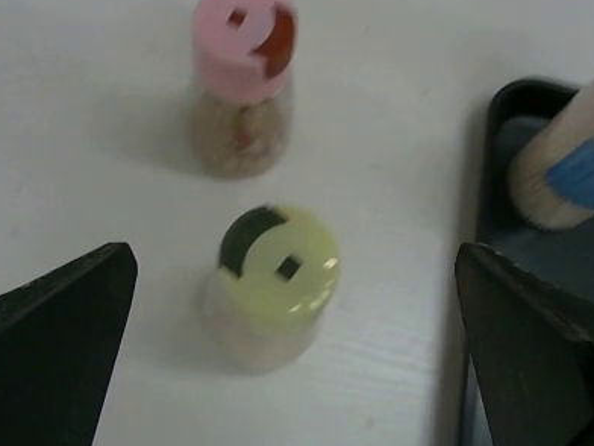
What's the distance from my viewpoint to point column 252, row 328?
It's roughly 23 centimetres from the lens.
How far does the camera sit from the pink-capped jar located at column 243, row 75?
It's about 26 centimetres away.
Could you check which is nearer to the camera, the yellow-capped jar located at column 276, row 275 or point column 337, row 381?
The nearer one is the yellow-capped jar located at column 276, row 275.
